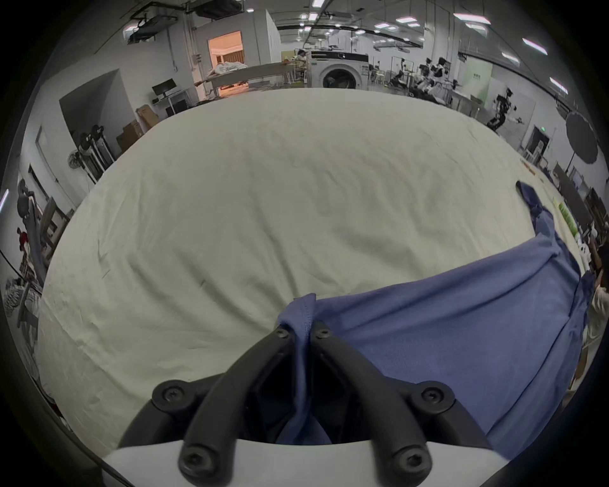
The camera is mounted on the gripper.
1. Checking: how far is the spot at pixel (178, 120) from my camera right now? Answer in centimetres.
Seen from the camera, the spot at pixel (178, 120) lies at a depth of 46.8 centimetres.
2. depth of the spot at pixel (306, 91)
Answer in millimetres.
The z-distance from the camera to the spot at pixel (306, 91) is 514 millimetres.
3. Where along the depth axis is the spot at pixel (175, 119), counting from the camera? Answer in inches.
The depth of the spot at pixel (175, 119) is 19.6 inches.
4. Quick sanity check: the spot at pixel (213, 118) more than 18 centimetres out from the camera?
yes
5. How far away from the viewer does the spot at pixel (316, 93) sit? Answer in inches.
Looking through the camera, the spot at pixel (316, 93) is about 19.0 inches away.
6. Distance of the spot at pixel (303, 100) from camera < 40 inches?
yes
